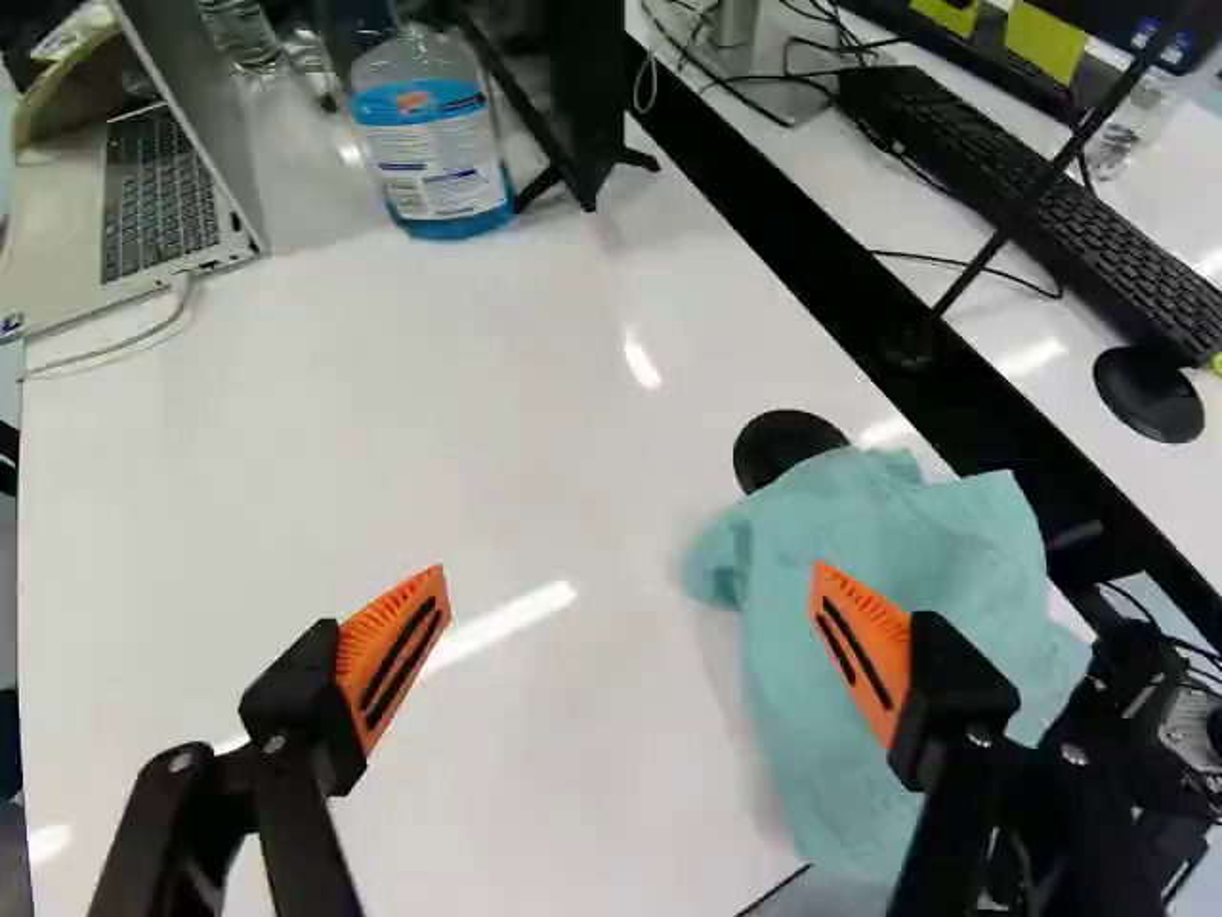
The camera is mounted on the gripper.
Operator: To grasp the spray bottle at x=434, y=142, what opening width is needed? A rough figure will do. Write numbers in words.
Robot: ten centimetres
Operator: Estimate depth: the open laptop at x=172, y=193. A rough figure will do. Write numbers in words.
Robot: forty-one centimetres
